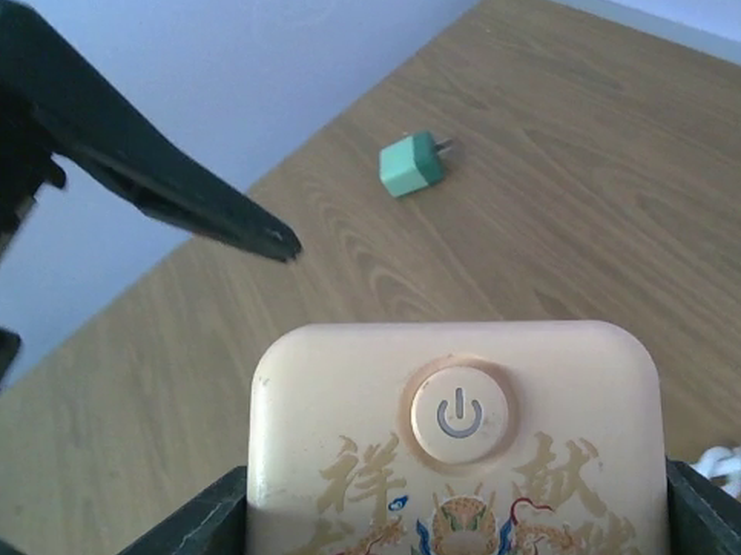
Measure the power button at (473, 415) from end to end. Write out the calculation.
True size ≈ 1.2 cm
Opposite edges: (411, 415), (508, 415)
Size in pixels = 508 - 411 = 97 px
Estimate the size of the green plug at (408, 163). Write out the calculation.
True size ≈ 4.9 cm
Opposite edges: (380, 174), (438, 153)
Size in pixels = √((438 - 380)² + (174 - 153)²) = 62 px
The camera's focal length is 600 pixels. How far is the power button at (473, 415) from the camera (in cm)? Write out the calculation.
Distance = focal length · true size / size in pixels = 600 · 1.2 / 97 = 7.4 cm
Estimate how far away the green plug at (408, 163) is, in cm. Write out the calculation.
Distance = focal length · true size / size in pixels = 600 · 4.9 / 62 = 47.4 cm
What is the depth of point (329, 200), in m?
0.534
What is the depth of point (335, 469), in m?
0.077
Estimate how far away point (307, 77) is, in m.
0.627
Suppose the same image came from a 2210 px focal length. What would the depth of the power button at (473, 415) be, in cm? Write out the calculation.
Distance = focal length · true size / size in pixels = 2210 · 1.2 / 97 = 27.3 cm
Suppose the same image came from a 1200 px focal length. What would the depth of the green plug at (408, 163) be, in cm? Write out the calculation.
Distance = focal length · true size / size in pixels = 1200 · 4.9 / 62 = 94.8 cm
